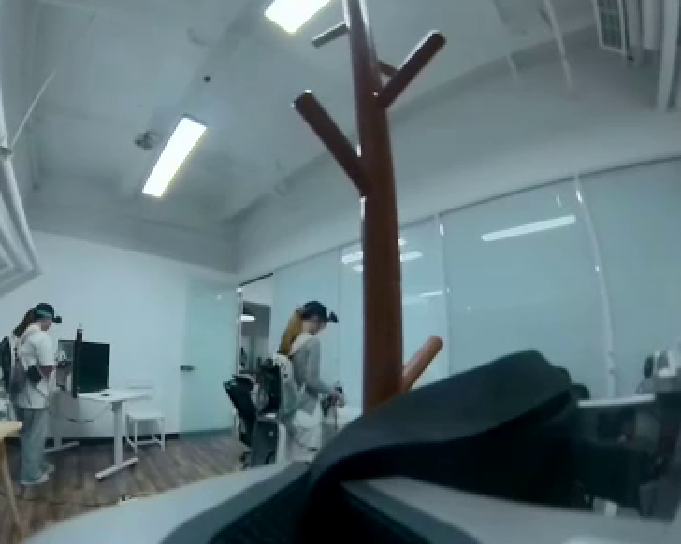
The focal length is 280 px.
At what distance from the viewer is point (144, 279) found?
3.428 meters

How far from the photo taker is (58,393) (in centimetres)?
206.1

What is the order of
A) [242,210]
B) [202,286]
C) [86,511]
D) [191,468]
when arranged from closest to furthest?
[86,511], [191,468], [202,286], [242,210]

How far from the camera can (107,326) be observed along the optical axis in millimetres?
2872

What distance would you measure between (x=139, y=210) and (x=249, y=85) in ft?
8.363

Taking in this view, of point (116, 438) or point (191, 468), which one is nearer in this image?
point (116, 438)

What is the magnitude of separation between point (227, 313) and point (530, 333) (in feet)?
13.230

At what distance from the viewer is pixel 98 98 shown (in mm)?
1976

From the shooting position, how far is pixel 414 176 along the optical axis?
286.8 centimetres

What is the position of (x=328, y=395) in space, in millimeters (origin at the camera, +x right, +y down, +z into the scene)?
(-73, 861, 1844)

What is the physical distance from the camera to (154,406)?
3015mm

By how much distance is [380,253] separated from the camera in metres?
0.228

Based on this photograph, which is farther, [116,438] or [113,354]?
[113,354]

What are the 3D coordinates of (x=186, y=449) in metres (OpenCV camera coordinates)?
(-1.963, 2.231, 2.800)

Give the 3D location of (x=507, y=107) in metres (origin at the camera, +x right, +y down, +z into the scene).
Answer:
(1.554, -1.567, 2.375)

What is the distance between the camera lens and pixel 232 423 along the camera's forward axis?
3.777m

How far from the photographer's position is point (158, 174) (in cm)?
243.8

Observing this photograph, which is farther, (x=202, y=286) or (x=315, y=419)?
(x=202, y=286)

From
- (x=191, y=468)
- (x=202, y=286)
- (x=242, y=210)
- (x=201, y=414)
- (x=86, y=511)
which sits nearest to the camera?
(x=86, y=511)

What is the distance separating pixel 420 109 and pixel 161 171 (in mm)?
2753

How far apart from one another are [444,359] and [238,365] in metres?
3.209

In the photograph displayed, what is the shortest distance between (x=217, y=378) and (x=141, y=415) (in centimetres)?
132.0

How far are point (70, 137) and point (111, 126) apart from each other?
552 mm
